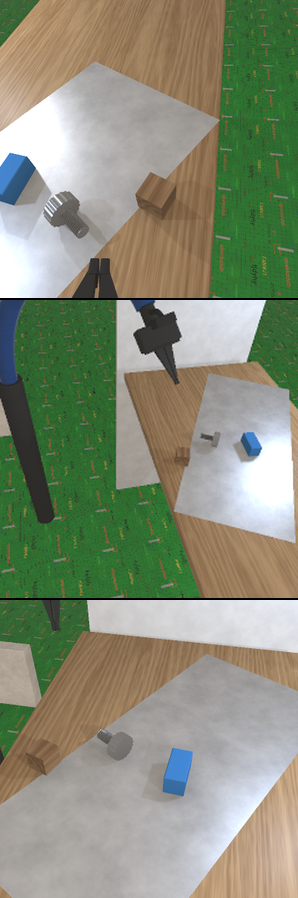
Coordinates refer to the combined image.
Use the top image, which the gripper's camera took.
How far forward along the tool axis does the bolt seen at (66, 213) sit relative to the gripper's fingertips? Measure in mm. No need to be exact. 187 mm
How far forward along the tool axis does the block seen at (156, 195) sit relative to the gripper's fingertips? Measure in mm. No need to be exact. 179 mm
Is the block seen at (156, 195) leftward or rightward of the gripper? right
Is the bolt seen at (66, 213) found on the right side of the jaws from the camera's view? no
